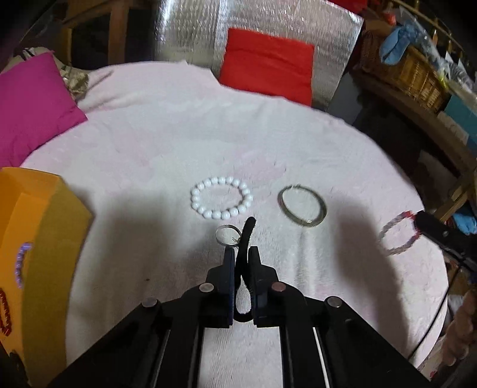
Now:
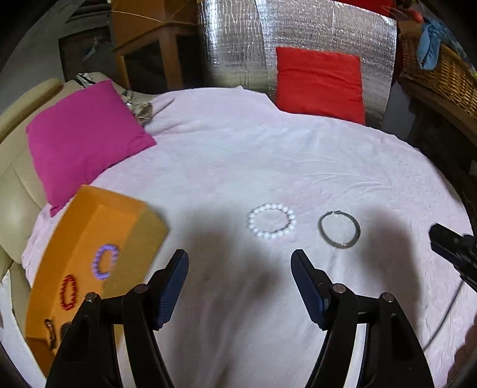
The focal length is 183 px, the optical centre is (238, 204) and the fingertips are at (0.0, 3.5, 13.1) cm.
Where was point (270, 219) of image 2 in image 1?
[219, 196]
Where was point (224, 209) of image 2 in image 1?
[161, 185]
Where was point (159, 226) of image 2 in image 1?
[81, 210]
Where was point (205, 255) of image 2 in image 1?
[140, 246]
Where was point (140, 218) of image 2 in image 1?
[53, 202]
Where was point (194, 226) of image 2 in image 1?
[125, 208]
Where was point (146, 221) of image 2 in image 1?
[61, 205]
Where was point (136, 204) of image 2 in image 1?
[48, 184]
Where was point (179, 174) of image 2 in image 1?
[108, 149]
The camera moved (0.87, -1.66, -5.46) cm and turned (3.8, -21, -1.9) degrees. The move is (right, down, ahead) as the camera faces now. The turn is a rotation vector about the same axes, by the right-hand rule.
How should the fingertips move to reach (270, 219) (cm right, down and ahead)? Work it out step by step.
Same point in image 1: (219, 196)
Lens distortion: small
Without the rotation = (219, 196) rotated by (-3.8, 21, 1.9) degrees = (287, 209)
Shift in x = 287 - 270 = 17 px
Pixels from centre = 287 - 238 = 49 px
Depth = (focal length * move right - pixels from centre * move ahead) / shift = (183 * 0.87 - 49 * (-5.46)) / 17 = (159.21 - (-267.54)) / 17 = 426.75 / 17 = 25.1 cm
Right of the camera = (x - centre x) * depth / focal length = (270 - 238) * 25.1 / 183 = 4.4 cm
Down from the camera = (y - centre y) * depth / focal length = (219 - 204) * 25.1 / 183 = 2.1 cm
From the fingertips = (right, down, depth) - fingertips = (4.4, 2.1, 25.1) - (0.0, 3.5, 13.1) = (4.4, -1.4, 12.0) cm
Between the fingers? no
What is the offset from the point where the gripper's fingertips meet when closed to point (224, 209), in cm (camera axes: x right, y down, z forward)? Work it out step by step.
Same point in image 1: (161, 185)
Lens distortion: too large to triangulate
Depth by eye: about 27.3 cm
Right of the camera = (x - centre x) * depth / focal length = (224 - 238) * 27.3 / 183 = -2.1 cm
Down from the camera = (y - centre y) * depth / focal length = (209 - 204) * 27.3 / 183 = 0.7 cm
From the fingertips = (right, down, depth) - fingertips = (-2.1, 0.7, 27.3) - (0.0, 3.5, 13.1) = (-2.1, -2.8, 14.2) cm
Between the fingers? no
